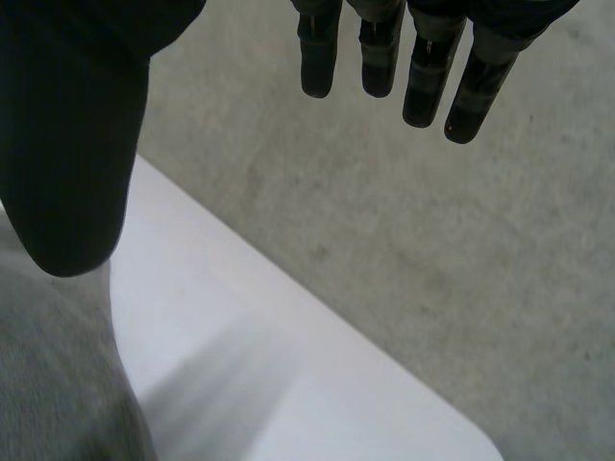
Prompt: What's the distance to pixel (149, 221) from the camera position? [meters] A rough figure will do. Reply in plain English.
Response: The distance from the camera to pixel (149, 221) is 0.58 meters.

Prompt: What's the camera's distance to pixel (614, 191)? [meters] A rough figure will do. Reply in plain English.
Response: From where the picture was taken, pixel (614, 191) is about 0.54 meters away.

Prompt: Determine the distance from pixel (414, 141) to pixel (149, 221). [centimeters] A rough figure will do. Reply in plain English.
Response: The segment joining pixel (414, 141) and pixel (149, 221) has a length of 44 centimeters.

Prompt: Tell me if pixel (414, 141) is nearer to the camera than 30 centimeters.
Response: No

